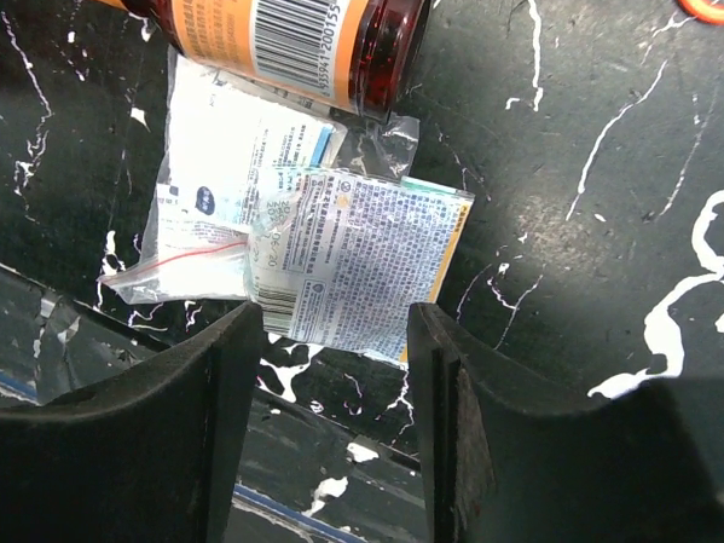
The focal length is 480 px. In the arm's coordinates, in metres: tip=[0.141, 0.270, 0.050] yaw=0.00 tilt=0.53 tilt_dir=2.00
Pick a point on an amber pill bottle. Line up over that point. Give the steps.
Amber pill bottle: pixel (330, 32)
Where the gripper would land: (349, 281)
Gap right in the picture ≈ 0.002 m
Gap up in the picture ≈ 0.079 m
Picture right, in the arm's axes = (cos(yaw), sin(yaw)) = (cos(0.00), sin(0.00)) = (1.000, 0.000)
Picture up, in the arm's axes = (-sin(yaw), cos(yaw)) = (0.000, 1.000)
Move = gap right · picture right + gap up · picture up = 0.002 · (1.000, 0.000) + 0.079 · (0.000, 1.000) = (0.002, 0.079) m
Goal = tip + move = (0.141, 0.270) + (0.002, 0.079) = (0.143, 0.349) m
Distance to move = √(0.002² + 0.079²) = 0.079 m
Lined up to begin with (within 0.02 m)? 0.079 ≥ 0.02, so no
